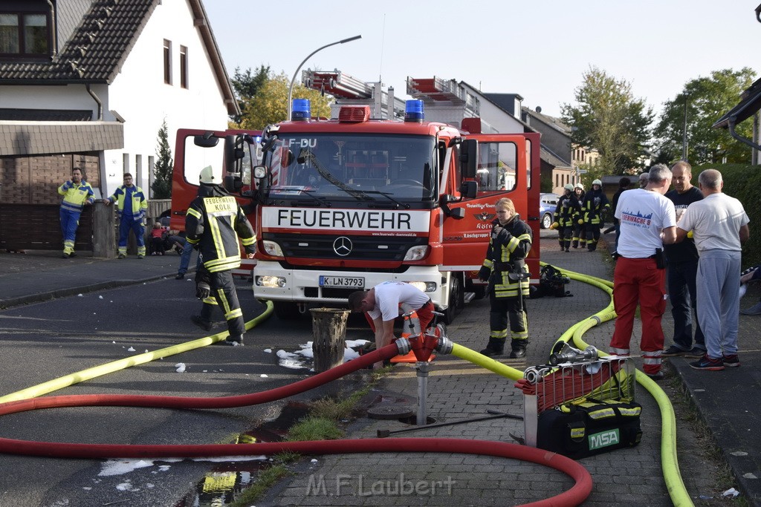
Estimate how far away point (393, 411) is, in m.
6.879
